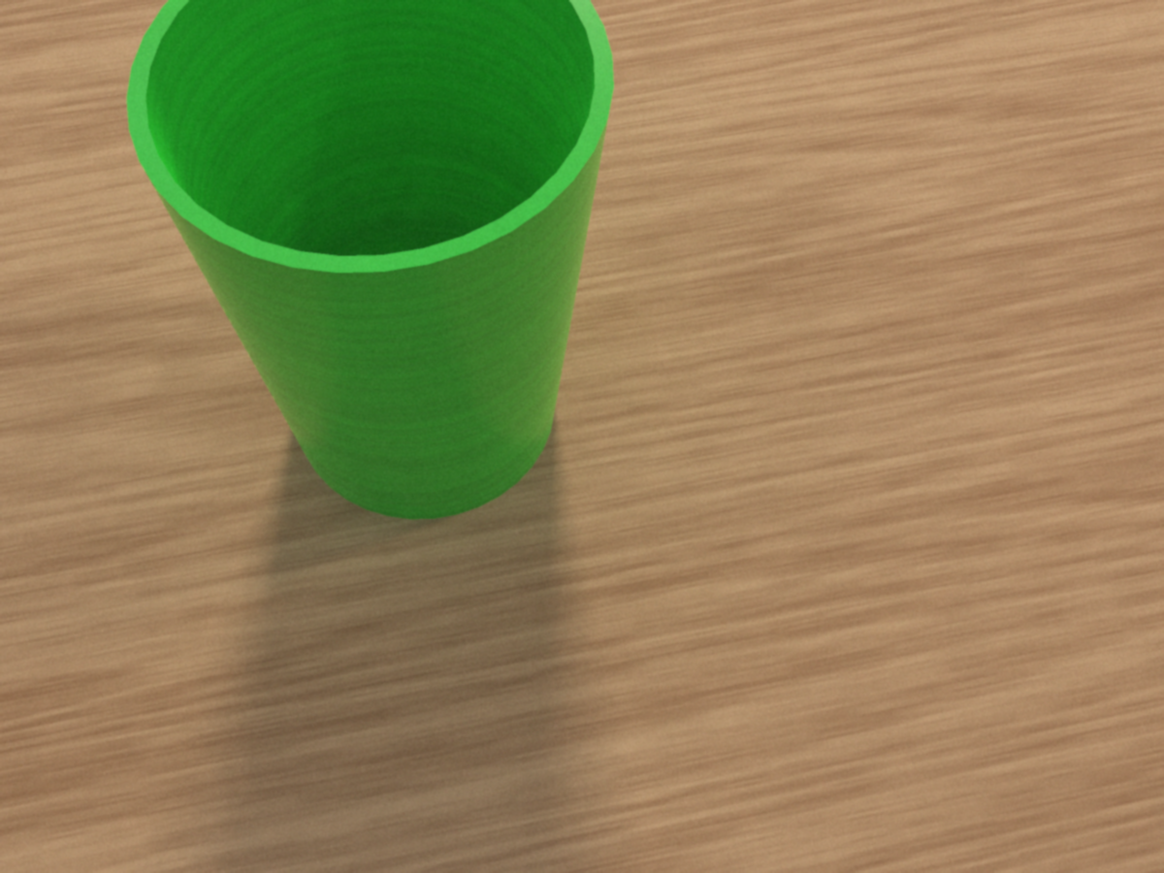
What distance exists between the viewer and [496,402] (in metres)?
0.29

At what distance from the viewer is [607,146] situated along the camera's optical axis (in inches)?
14.96

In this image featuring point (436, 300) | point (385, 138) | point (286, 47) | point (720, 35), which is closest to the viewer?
point (436, 300)

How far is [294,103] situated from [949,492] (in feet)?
0.49

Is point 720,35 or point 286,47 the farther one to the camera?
point 720,35

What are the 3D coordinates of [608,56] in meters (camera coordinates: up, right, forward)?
(0.060, 0.004, 0.262)

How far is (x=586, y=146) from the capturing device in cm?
25.3

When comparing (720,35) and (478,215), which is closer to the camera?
(478,215)

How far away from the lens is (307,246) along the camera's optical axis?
32.5 cm

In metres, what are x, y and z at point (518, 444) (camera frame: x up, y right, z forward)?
(-0.002, -0.012, 0.318)

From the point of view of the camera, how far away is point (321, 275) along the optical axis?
0.795ft

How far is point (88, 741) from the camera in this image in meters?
0.31

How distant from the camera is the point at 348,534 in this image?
32.9cm

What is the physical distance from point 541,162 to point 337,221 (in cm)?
4.8

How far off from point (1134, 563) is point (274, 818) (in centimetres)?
17.2

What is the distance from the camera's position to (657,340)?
0.35 metres

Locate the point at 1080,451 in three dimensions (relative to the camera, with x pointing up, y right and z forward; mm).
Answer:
(-3, 102, 337)

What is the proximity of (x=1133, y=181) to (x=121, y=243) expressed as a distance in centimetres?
22.7

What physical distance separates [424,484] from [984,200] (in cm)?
14.7

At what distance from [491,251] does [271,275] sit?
0.108 feet

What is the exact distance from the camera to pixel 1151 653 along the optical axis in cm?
31.5

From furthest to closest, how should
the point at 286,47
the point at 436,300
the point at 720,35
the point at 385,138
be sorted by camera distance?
the point at 720,35 > the point at 385,138 > the point at 286,47 > the point at 436,300
